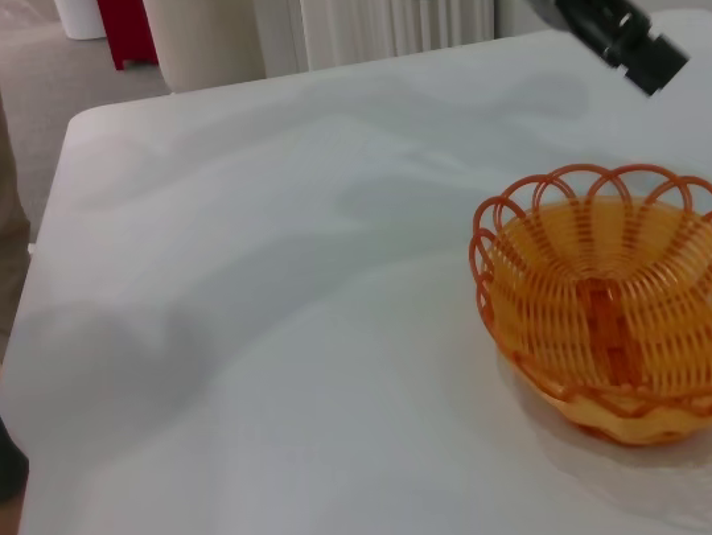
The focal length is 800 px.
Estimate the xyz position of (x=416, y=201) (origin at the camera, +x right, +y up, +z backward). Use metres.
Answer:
(0.039, 0.042, -0.509)

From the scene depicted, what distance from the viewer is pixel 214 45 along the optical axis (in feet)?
7.199

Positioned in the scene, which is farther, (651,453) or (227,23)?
(227,23)

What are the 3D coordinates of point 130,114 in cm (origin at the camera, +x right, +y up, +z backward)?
(-19.3, 13.1, -69.6)

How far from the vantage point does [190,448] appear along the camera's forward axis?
0.346m

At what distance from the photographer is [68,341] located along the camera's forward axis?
42.4 cm

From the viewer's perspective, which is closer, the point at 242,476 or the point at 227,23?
the point at 242,476

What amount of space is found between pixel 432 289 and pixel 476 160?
0.514 feet

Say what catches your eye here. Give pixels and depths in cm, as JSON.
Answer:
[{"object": "basket", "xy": [633, 309], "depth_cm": 38.0}]

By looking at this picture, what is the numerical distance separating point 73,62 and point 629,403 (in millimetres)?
3210

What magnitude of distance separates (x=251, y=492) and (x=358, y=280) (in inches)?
5.95

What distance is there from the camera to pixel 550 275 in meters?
0.397

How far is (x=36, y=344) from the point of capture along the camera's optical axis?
0.426 metres

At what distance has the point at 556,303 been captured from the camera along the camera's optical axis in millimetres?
386

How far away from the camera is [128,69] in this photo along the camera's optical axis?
118.82 inches

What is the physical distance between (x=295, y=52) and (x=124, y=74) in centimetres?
110.4

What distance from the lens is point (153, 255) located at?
489 millimetres

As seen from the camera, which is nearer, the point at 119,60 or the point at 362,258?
the point at 362,258
